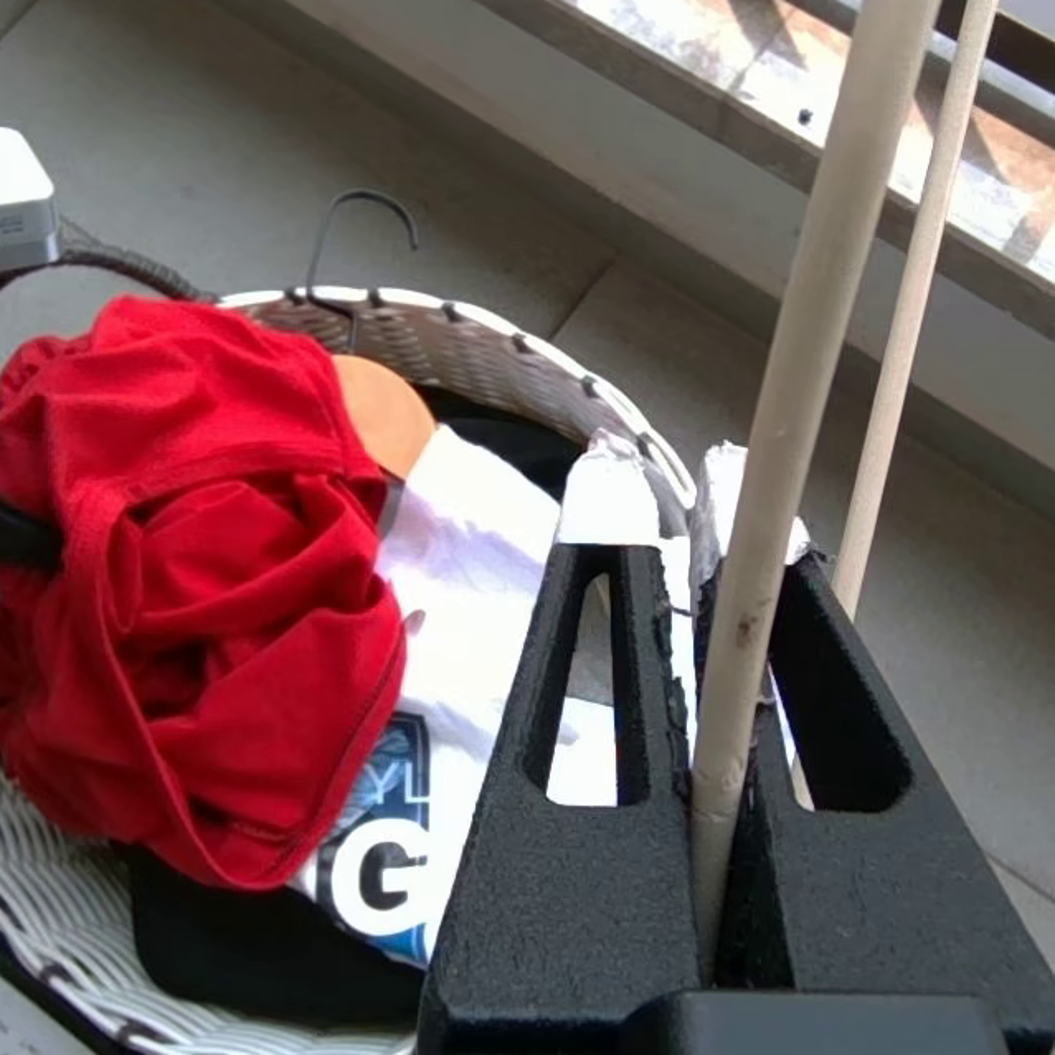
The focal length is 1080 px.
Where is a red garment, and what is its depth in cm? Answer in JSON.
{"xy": [184, 666], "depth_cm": 42.0}
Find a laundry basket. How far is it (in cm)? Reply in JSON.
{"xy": [43, 875], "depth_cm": 48.5}
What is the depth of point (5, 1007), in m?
0.517
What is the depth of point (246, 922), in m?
0.463
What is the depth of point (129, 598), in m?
0.390
